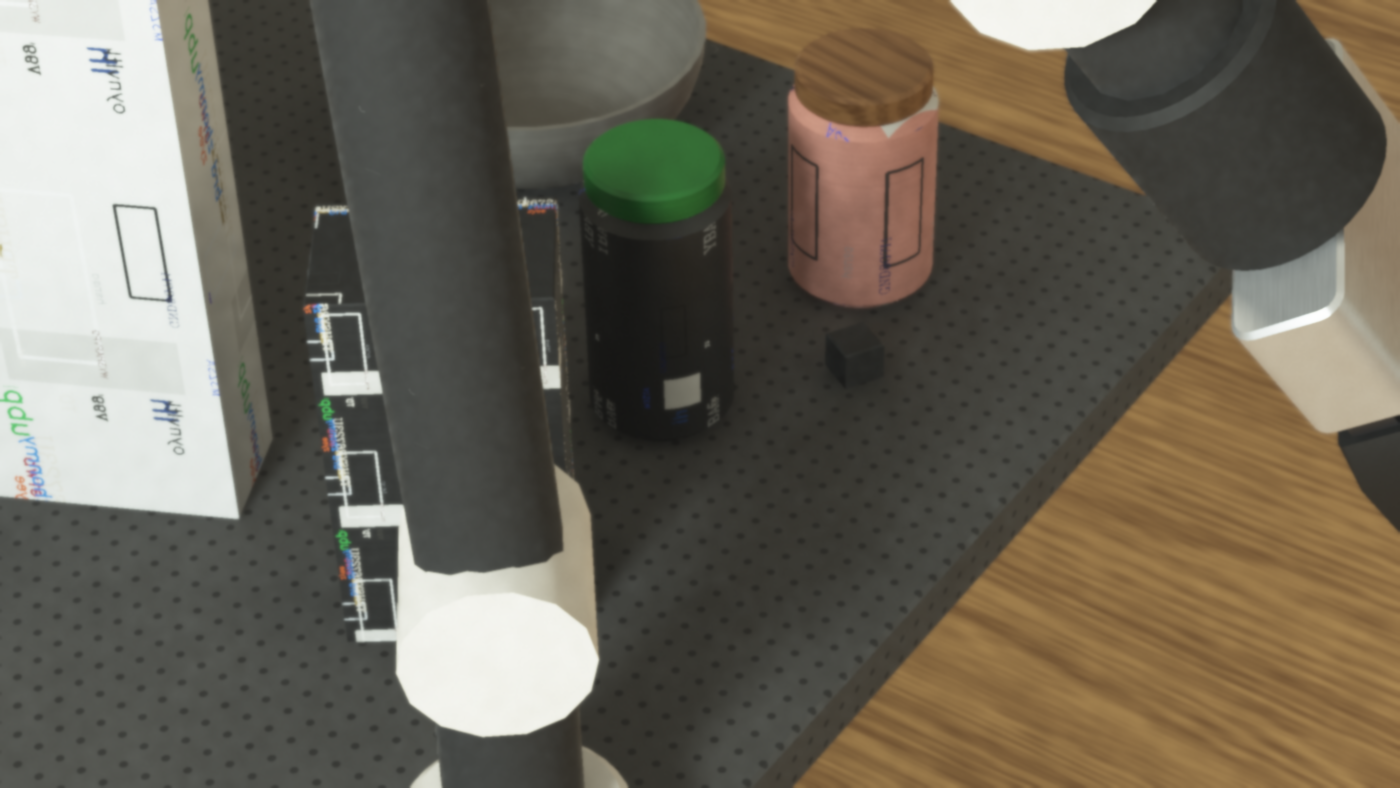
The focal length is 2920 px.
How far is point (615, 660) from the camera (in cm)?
119.5
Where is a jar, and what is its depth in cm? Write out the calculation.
Position in the image: (862, 167)
Opposite edges: (863, 28), (863, 307)
Span in the image = 307 - 28 = 279 px
Real span ≈ 13.0 cm
Depth = focal length × real span / span in the image = 2920 × 13.0 / 279 = 136.1 cm
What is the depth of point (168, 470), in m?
1.254
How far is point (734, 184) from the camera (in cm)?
145.3
